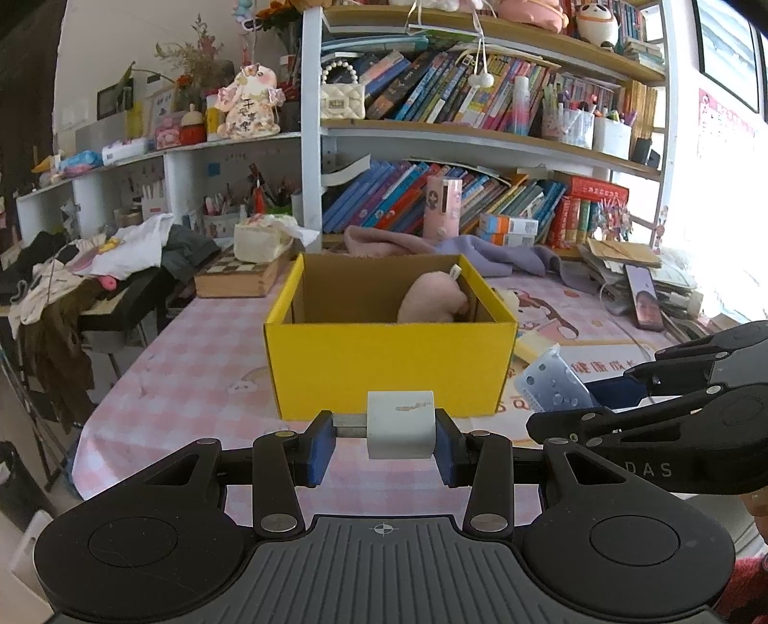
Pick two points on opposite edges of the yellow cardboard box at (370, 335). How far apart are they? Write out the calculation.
True size ≈ 23.4 cm
Edges: (265, 338), (516, 333)
Size in the image = √((516 - 265)² + (338 - 333)²) = 251 px
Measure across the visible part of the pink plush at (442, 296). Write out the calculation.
True size ≈ 8.1 cm
Edges: (405, 297), (466, 296)
Size in the image = √((466 - 405)² + (297 - 296)²) = 61 px
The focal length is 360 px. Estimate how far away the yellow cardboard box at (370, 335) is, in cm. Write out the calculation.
Distance = focal length · true size / size in the image = 360 · 23.4 / 251 = 33.6 cm
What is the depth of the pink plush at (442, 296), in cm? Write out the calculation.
Distance = focal length · true size / size in the image = 360 · 8.1 / 61 = 47.8 cm
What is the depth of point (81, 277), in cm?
59.1
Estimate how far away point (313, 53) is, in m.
0.585
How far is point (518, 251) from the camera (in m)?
0.772
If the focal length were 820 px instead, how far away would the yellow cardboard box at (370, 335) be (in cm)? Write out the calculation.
Distance = focal length · true size / size in the image = 820 · 23.4 / 251 = 76.4 cm
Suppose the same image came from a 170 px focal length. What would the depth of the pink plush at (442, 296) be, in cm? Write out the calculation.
Distance = focal length · true size / size in the image = 170 · 8.1 / 61 = 22.6 cm
